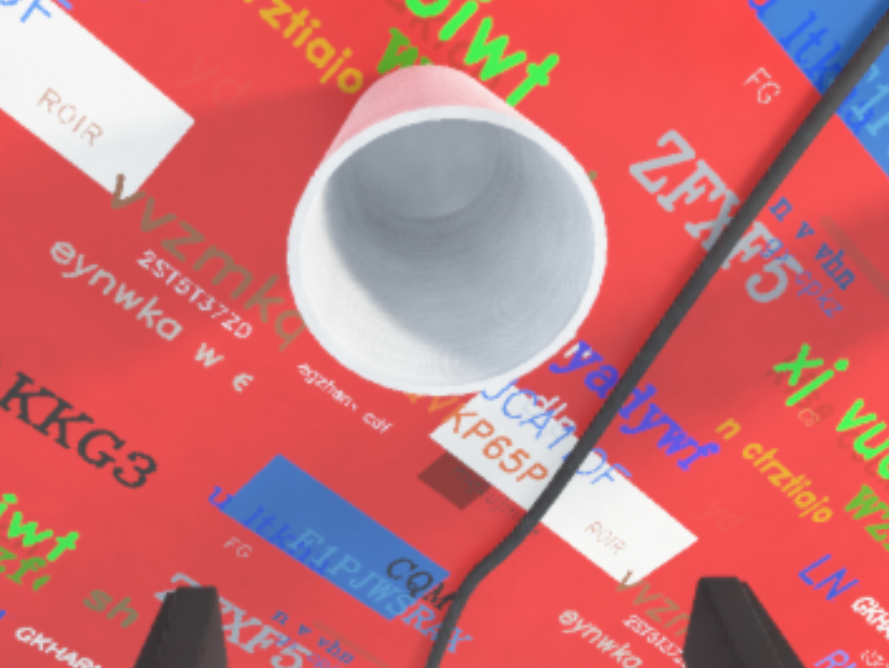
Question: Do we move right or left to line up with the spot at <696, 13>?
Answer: right

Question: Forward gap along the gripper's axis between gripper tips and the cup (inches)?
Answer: 7.5

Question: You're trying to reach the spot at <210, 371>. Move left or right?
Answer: left

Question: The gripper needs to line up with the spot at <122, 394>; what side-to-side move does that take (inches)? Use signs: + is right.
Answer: -4.5

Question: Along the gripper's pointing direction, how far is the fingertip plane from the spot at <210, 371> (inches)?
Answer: 8.3

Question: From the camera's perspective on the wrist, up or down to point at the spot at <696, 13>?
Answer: up

